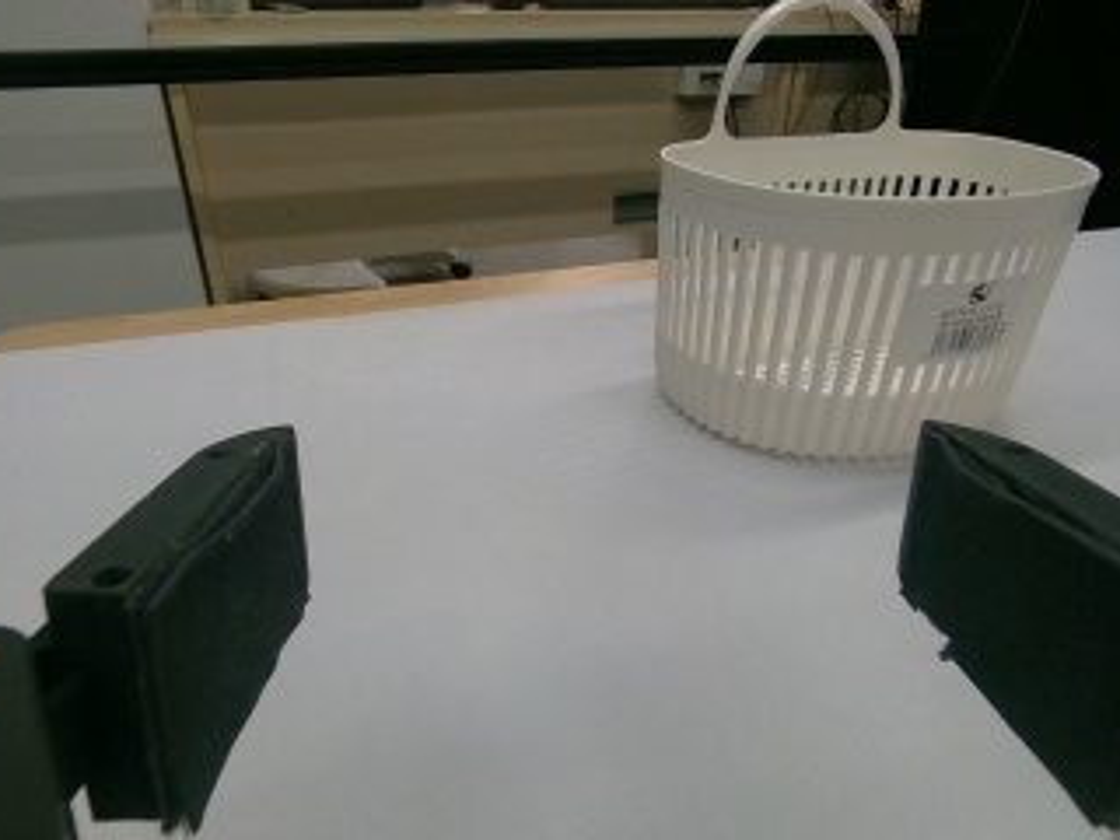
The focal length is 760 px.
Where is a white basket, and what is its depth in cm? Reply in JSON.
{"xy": [873, 299], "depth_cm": 25.0}
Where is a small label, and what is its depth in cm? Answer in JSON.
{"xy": [981, 316], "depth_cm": 25.8}
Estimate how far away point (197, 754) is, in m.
0.069
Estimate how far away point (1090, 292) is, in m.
0.453
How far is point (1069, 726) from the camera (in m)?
0.073
